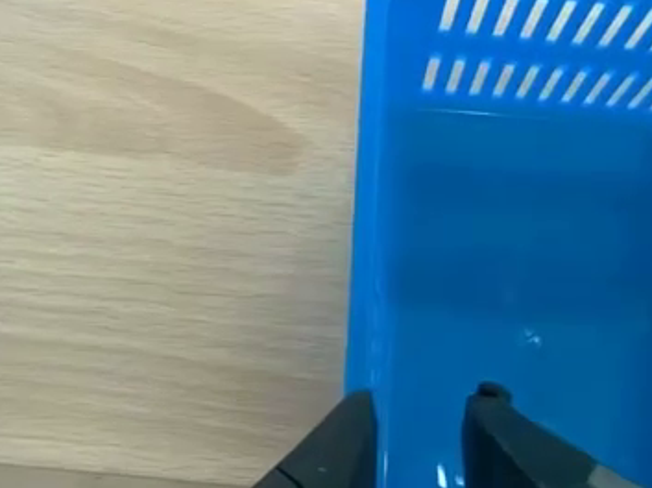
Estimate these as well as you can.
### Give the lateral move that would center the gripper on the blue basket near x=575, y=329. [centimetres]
Just about 5.4 cm right.

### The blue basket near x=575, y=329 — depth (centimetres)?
Maybe 18.5 cm.

